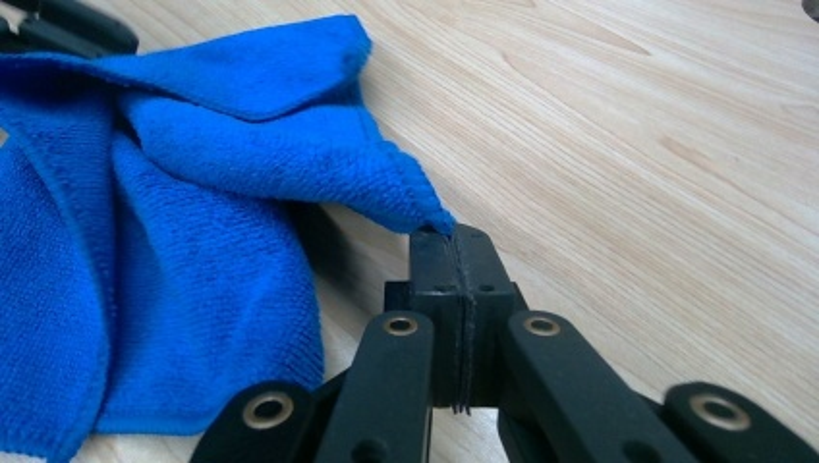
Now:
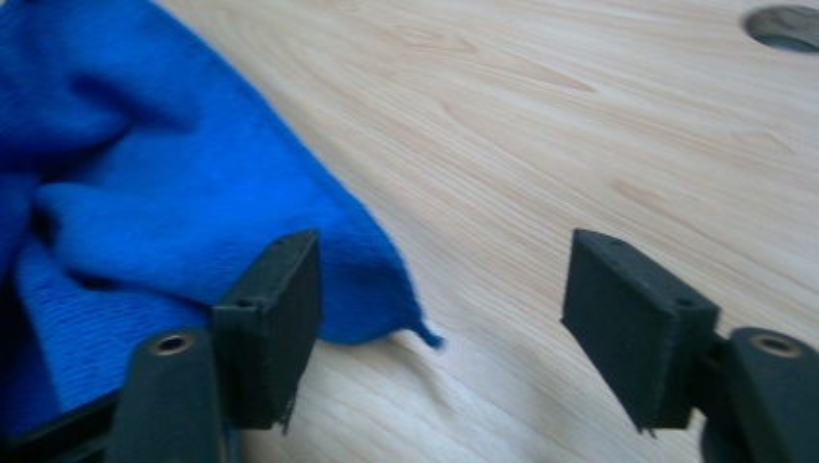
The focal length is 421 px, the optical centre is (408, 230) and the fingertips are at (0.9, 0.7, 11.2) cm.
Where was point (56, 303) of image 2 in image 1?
[161, 188]
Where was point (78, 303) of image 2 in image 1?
[180, 189]
